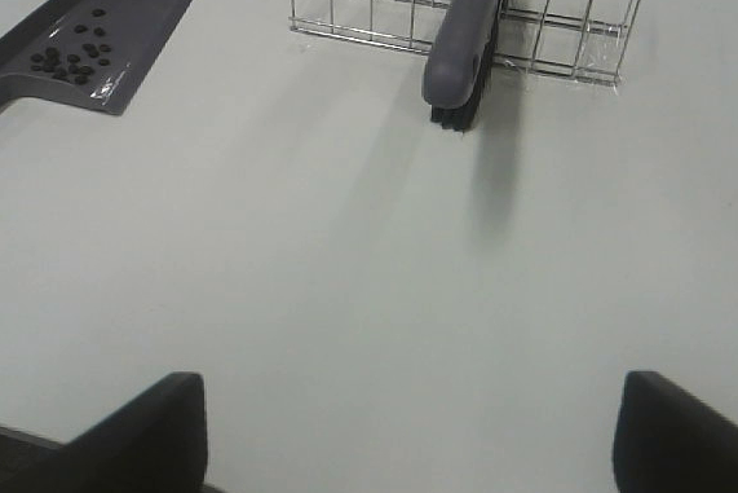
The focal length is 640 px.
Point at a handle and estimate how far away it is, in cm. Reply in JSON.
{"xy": [453, 65], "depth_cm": 34.9}
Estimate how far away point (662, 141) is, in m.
0.519
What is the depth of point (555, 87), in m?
0.557
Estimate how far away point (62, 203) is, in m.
0.445
